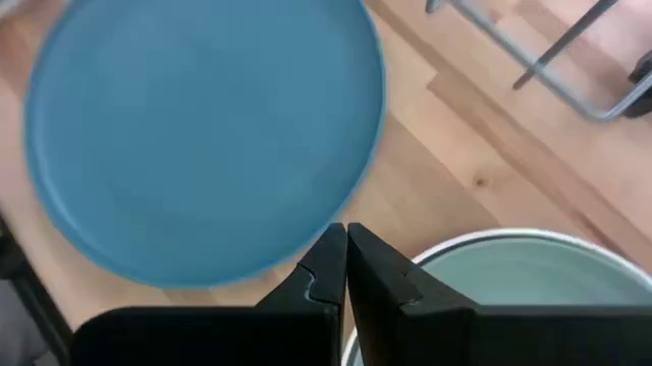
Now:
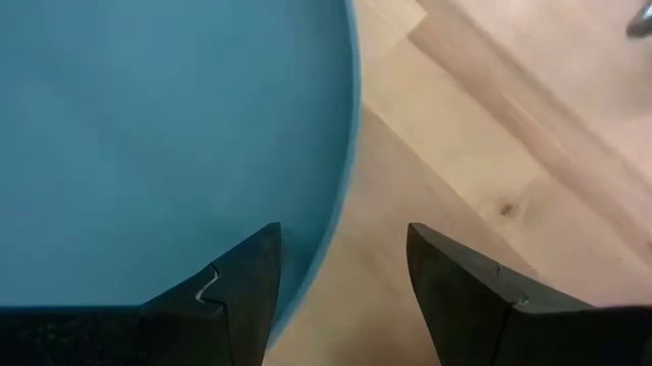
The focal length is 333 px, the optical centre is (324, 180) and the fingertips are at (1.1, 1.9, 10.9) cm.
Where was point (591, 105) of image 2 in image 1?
[540, 127]
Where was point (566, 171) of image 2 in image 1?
[520, 164]
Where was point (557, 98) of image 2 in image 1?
[518, 122]
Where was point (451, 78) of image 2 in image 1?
[450, 108]
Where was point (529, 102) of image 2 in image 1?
[498, 124]
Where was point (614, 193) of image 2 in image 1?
[552, 179]
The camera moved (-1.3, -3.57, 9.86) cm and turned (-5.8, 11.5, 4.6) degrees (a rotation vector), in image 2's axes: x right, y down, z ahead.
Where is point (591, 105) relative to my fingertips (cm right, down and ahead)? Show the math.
Match in image 1: (540, 127)
Lens distortion: small
Corrected for the turn = (540, 127) rotated by (5.8, -11.5, -4.6) degrees = (453, 85)
Parallax in x = 453 - 591 = -138 px
Pixels from centre = 453 - 324 = 129 px
Depth = (focal length * move right - pixels from centre * move ahead) / parallax = (333 * (-1.3) - 129 * 9.86) / (-138) = (-432.9 - 1271.94) / (-138) = -1704.84 / (-138) = 12.4 cm
Right of the camera = (x - centre x) * depth / focal length = (591 - 324) * 12.4 / 333 = 9.9 cm
Down from the camera = (y - centre y) * depth / focal length = (105 - 180) * 12.4 / 333 = -2.8 cm
From the fingertips = (right, down, depth) - fingertips = (9.9, -2.8, 12.4) - (1.1, 1.9, 10.9) = (8.8, -4.7, 1.5) cm
Between the fingers? no
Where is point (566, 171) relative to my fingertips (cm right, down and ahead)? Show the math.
Match in image 1: (520, 164)
Lens distortion: small
Corrected for the turn = (520, 164) rotated by (5.8, -11.5, -4.6) degrees = (437, 121)
Parallax in x = 437 - 566 = -129 px
Pixels from centre = 437 - 324 = 113 px
Depth = (focal length * move right - pixels from centre * move ahead) / parallax = (333 * (-1.3) - 113 * 9.86) / (-129) = (-432.9 - 1114.18) / (-129) = -1547.08 / (-129) = 12.0 cm
Right of the camera: about 8.9 cm
Down from the camera: about -0.3 cm
From the fingertips = (right, down, depth) - fingertips = (8.9, -0.3, 12.0) - (1.1, 1.9, 10.9) = (7.8, -2.2, 1.1) cm
Between the fingers? no
